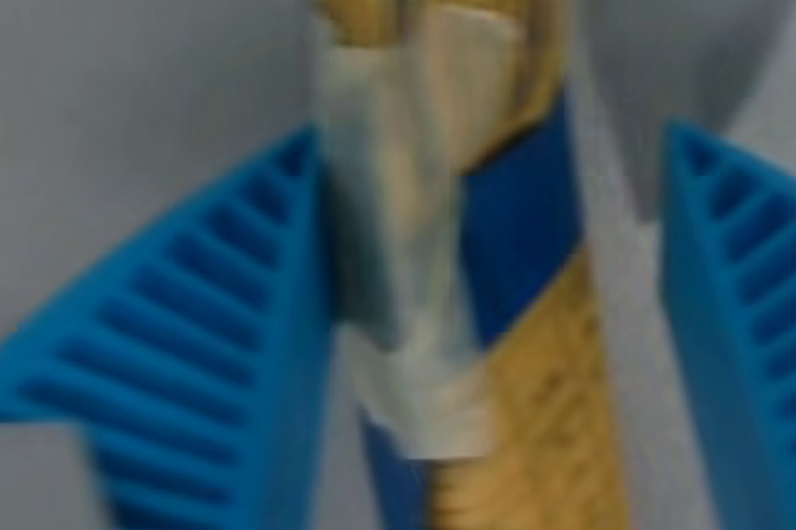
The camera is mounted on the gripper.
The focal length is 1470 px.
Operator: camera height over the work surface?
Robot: The lens's height over the work surface is 7.4 inches.
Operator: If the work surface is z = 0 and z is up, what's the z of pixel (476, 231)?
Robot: Relative to the work surface, the height of pixel (476, 231) is 1.2 inches.
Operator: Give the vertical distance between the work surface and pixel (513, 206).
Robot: Pixel (513, 206) is 1.1 inches above the work surface.
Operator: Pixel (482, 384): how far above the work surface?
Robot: Measured up from the work surface, pixel (482, 384) is at 1.3 inches.
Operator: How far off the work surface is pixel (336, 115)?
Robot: Pixel (336, 115) is 1.2 inches above the work surface.
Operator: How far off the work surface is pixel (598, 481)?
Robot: Measured up from the work surface, pixel (598, 481) is at 1.0 inches.
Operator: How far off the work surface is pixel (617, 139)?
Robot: Pixel (617, 139) is 0.0 inches above the work surface.
